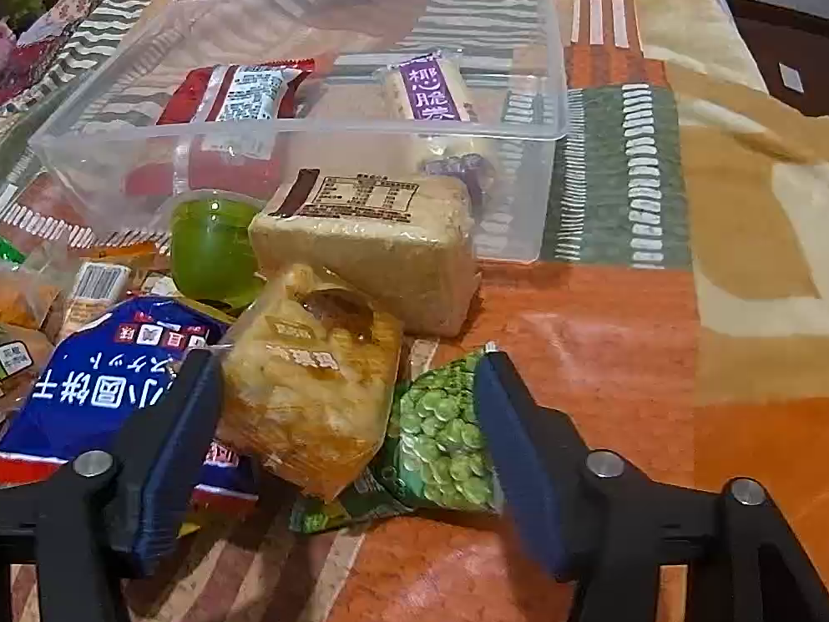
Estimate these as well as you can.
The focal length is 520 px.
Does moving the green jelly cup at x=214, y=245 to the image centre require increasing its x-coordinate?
yes
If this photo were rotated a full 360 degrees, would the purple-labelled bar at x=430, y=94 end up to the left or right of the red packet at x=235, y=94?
right
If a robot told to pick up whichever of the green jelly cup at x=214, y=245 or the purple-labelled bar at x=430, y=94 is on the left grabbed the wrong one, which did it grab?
the purple-labelled bar
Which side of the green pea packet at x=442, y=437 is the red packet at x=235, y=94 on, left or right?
left
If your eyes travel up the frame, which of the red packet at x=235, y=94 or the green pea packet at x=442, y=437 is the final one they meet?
the red packet
